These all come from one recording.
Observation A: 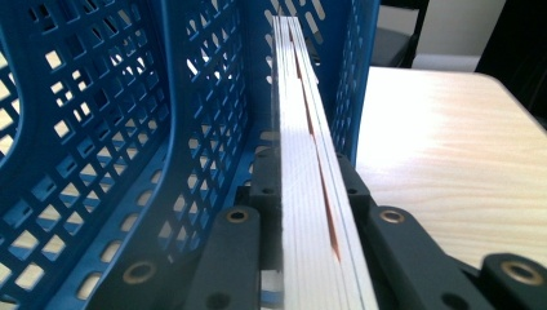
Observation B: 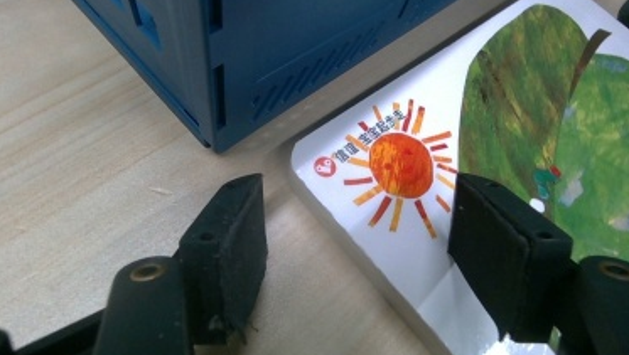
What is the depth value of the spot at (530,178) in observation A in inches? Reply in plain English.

The distance from the camera to the spot at (530,178) in observation A is 9.6 in.

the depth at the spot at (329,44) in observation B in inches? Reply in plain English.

The camera depth at the spot at (329,44) in observation B is 4.5 in.

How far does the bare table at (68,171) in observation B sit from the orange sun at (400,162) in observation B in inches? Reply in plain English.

Taking depth into account, the orange sun at (400,162) in observation B and the bare table at (68,171) in observation B are 4.0 in apart.

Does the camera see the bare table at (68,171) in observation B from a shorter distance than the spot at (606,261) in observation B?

No

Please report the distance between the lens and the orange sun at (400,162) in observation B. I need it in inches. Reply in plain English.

The range from the camera to the orange sun at (400,162) in observation B is 4.8 in.

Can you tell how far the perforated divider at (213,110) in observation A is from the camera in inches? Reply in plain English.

The perforated divider at (213,110) in observation A appears at a camera distance of 7.2 in.

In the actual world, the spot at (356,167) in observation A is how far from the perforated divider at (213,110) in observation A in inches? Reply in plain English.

A straight line from the spot at (356,167) in observation A to the perforated divider at (213,110) in observation A would be 5.6 in long.

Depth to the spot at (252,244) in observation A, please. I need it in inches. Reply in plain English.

The camera is separated from the spot at (252,244) in observation A by 2.5 in.

